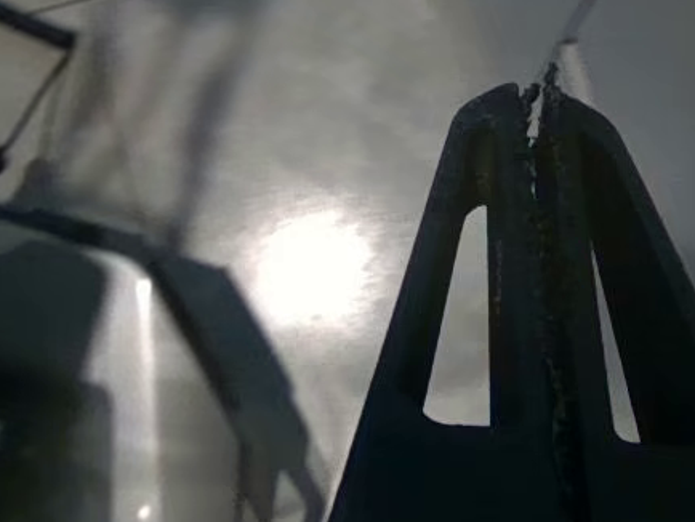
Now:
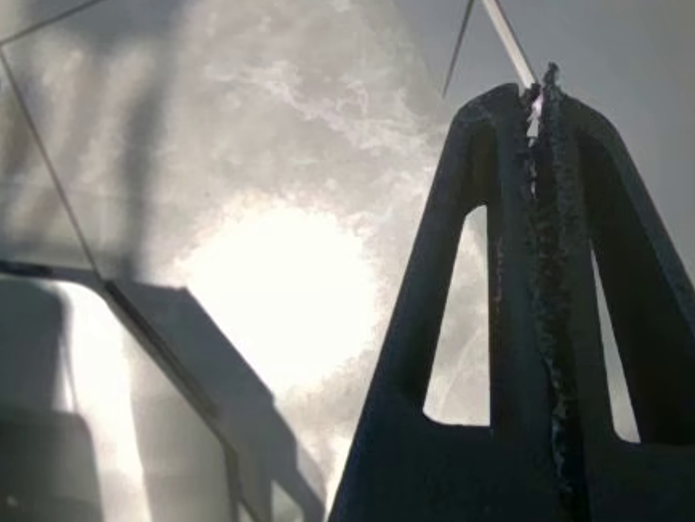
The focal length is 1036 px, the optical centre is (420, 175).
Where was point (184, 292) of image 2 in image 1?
[225, 272]
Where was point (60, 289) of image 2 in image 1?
[104, 261]
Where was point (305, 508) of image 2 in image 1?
[308, 502]
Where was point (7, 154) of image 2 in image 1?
[76, 108]
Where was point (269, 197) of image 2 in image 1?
[323, 192]
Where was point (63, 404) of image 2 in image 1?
[90, 374]
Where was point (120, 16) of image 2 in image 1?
out of view
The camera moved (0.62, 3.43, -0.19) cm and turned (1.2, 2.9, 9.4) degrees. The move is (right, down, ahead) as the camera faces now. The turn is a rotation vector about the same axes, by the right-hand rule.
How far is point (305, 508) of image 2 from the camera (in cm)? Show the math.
In image 1: (308, 502)
Lens distortion: small
Corrected for the turn = (308, 502) rotated by (-1.2, -2.9, -9.4) degrees = (311, 546)
Disparity in y = 546 - 508 = 38 px
Pixels from centre = 546 - 175 = 371 px
Depth = (focal length × move down - pixels from centre × move ahead) / disparity = (1036 × 3.43 - 371 × (-0.19)) / 38 = (3553.48 - (-70.49)) / 38 = 3623.97 / 38 = 95.4 cm
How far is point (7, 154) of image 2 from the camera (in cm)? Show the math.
In image 1: (76, 108)
Lens distortion: small
Corrected for the turn = (76, 108) rotated by (-1.2, -2.9, -9.4) degrees = (12, 191)
Disparity in y = 191 - 154 = 37 px
Pixels from centre = 191 - 175 = 16 px
Depth = (focal length × move down - pixels from centre × move ahead) / disparity = (1036 × 3.43 - 16 × (-0.19)) / 37 = (3553.48 - (-3.04)) / 37 = 3556.52 / 37 = 96.1 cm
